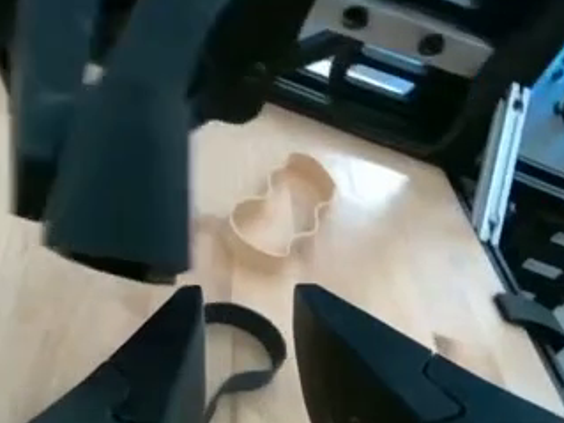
1. I want to know how far the point at (92, 45) is from the camera.
7.3 centimetres.
2. At what distance from the camera does the point at (310, 174) appear?
45.9 centimetres.
3. Estimate the camera's range to the point at (299, 404).
29.0 centimetres.
4. Of the point at (434, 298) and the point at (550, 117), which lies nearer to the camera?
The point at (434, 298).
5. Where along the depth axis is the point at (442, 278), counting from the camera?
44.5 centimetres.
6. depth from camera for the point at (373, 331)
8.6 centimetres.
7. What's the length of the vector from the point at (550, 117) to the point at (310, 174)?
397.7 centimetres.
